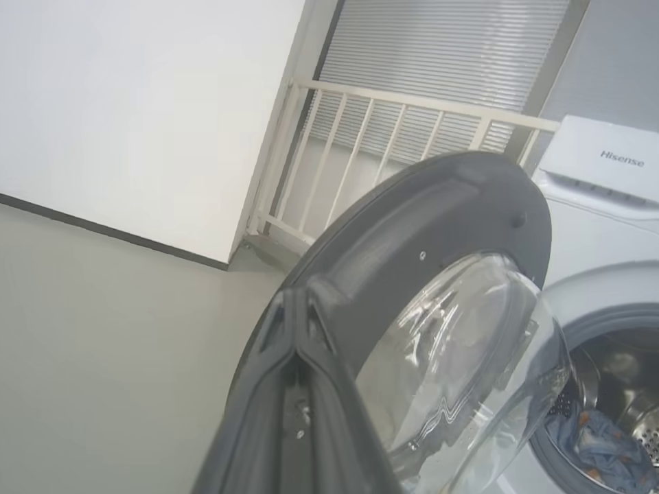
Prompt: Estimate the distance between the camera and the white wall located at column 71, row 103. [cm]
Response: 123.5 cm.

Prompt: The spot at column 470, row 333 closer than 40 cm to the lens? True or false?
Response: True.

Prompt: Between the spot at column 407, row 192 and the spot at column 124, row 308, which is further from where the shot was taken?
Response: The spot at column 124, row 308.

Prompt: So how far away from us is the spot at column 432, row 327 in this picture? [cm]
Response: 26.0 cm.

